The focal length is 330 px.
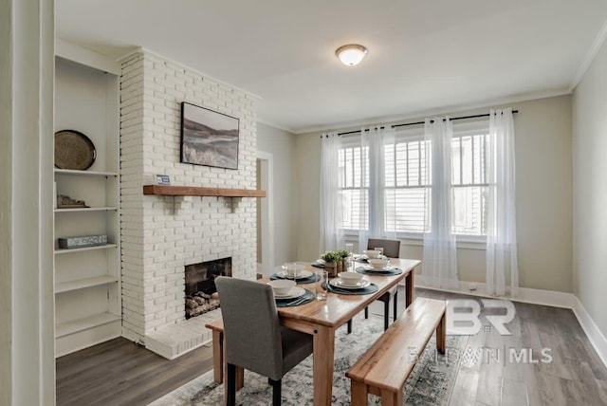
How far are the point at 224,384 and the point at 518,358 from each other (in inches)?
95.2

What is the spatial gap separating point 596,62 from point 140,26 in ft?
12.9

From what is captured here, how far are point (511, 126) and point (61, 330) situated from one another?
17.8 ft

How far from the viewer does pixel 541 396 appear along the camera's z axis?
2.25 metres

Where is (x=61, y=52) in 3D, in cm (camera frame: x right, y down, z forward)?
(-206, -128, 280)

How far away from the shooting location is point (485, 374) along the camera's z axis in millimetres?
2520

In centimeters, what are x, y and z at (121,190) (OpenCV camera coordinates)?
(-176, -12, 320)

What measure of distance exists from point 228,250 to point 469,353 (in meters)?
2.66

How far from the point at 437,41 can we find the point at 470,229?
2.76m

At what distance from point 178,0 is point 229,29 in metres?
0.46

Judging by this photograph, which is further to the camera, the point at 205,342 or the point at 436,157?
the point at 436,157

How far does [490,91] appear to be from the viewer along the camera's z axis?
4.11m

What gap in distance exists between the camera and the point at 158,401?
86.4 inches

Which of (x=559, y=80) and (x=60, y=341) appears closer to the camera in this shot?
(x=60, y=341)

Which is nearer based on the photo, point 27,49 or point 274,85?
point 27,49

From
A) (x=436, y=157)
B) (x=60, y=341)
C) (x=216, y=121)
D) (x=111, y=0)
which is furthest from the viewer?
(x=436, y=157)

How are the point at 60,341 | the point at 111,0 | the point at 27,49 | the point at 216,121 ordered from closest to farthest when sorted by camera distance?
the point at 27,49 < the point at 111,0 < the point at 60,341 < the point at 216,121

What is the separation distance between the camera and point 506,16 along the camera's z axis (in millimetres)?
2465

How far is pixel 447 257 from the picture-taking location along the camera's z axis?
15.3 ft

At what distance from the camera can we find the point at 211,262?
12.1 ft

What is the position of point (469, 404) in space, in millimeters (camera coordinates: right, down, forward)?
(1087, 1317, 2154)

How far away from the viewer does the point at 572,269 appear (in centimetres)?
400

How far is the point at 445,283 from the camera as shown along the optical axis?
4.70m
